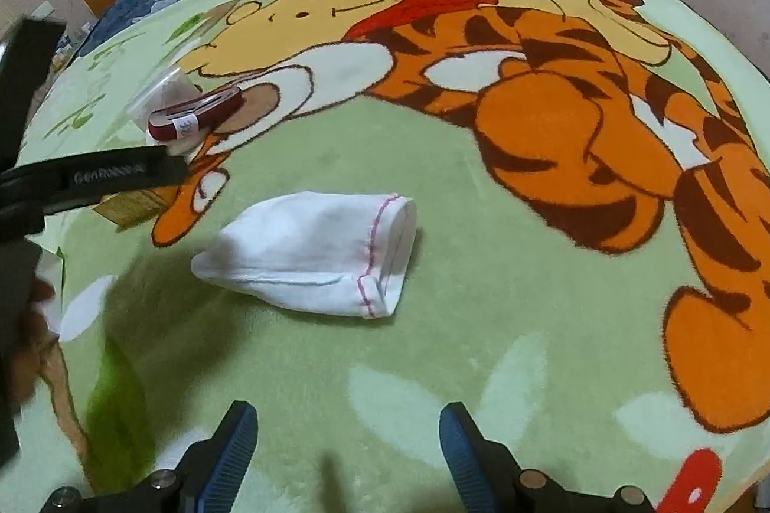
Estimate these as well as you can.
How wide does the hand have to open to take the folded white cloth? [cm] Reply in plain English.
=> Around 6.9 centimetres, I'd say.
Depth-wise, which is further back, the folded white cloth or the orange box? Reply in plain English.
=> The orange box.
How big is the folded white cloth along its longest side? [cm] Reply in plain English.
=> Roughly 11.9 centimetres at its longest.
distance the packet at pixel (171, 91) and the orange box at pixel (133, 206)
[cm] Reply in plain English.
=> My estimate is 14.4 centimetres.
